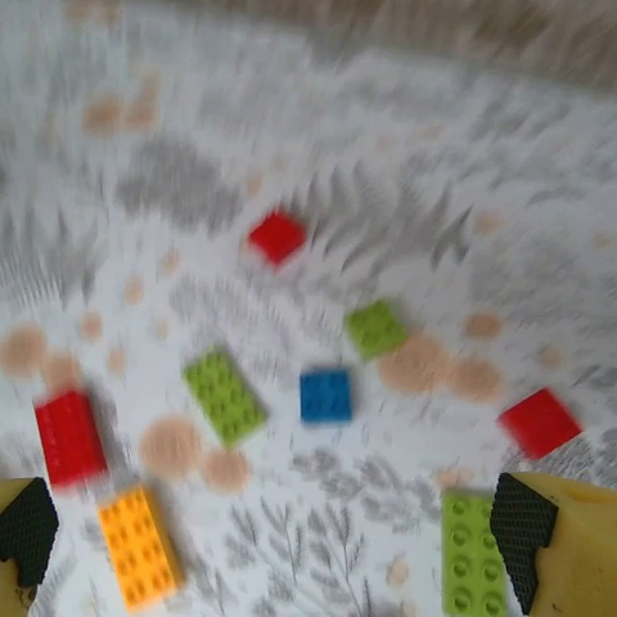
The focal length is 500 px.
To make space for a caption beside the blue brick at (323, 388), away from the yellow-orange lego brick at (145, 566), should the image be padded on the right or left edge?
right
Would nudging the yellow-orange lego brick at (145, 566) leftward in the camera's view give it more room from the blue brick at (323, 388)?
yes
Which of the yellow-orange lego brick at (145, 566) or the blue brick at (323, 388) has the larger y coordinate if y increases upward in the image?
the blue brick
